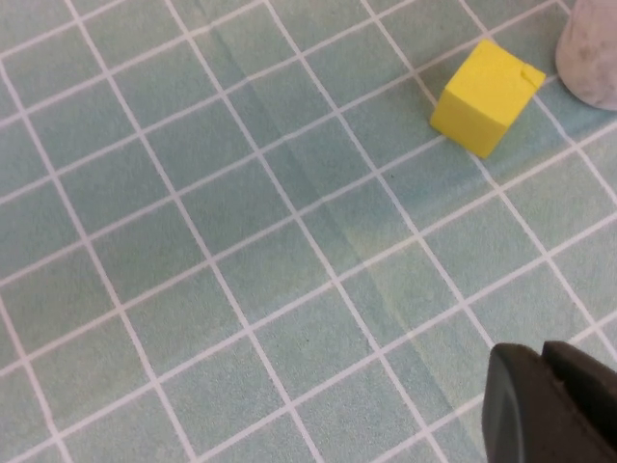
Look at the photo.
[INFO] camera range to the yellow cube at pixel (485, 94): 27.6 cm.
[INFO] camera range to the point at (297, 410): 26.8 cm.
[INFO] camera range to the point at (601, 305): 28.2 cm.
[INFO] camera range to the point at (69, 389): 27.0 cm.
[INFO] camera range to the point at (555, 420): 8.5 cm.
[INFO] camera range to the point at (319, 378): 27.2 cm.
